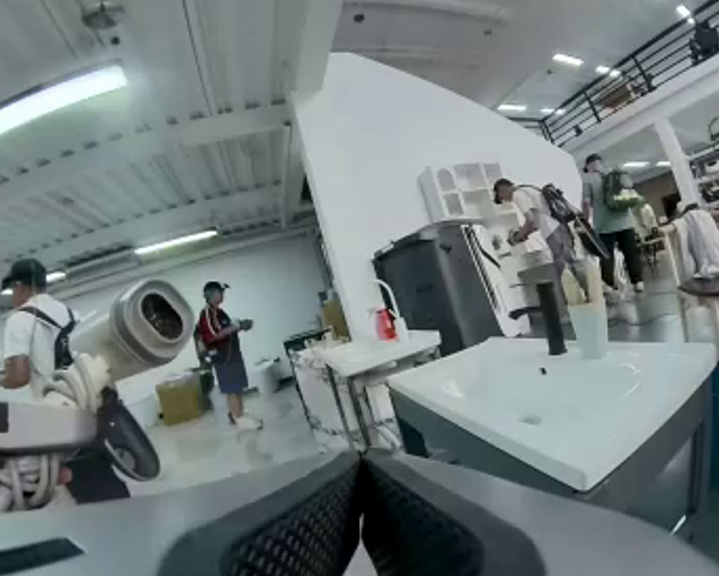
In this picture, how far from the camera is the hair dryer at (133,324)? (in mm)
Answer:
207 millimeters
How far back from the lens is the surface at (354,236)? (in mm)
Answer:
2096 millimeters
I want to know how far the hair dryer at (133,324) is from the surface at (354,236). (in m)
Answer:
1.929 meters
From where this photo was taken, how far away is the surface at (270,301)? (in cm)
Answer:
460.0 centimeters
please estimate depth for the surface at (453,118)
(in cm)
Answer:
350.1 centimeters
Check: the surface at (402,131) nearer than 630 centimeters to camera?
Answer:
yes
